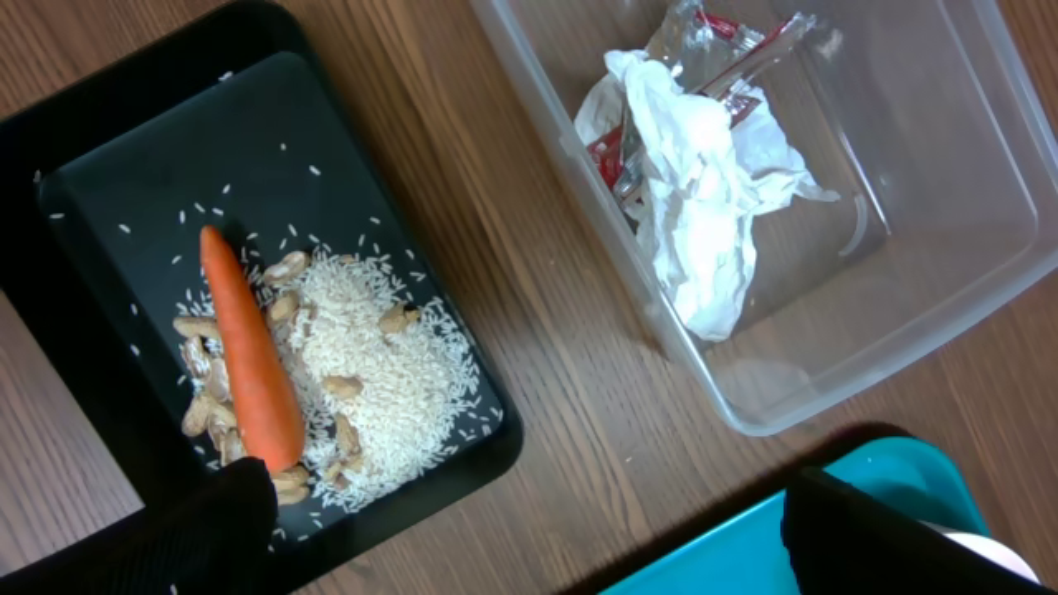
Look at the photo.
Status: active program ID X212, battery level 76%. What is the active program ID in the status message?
The active program ID is X212.
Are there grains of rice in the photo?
Yes, there are.
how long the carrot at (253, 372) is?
13.6 centimetres.
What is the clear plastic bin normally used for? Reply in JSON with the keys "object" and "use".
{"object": "clear plastic bin", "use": "holding or storing things"}
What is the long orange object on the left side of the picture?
A carrot
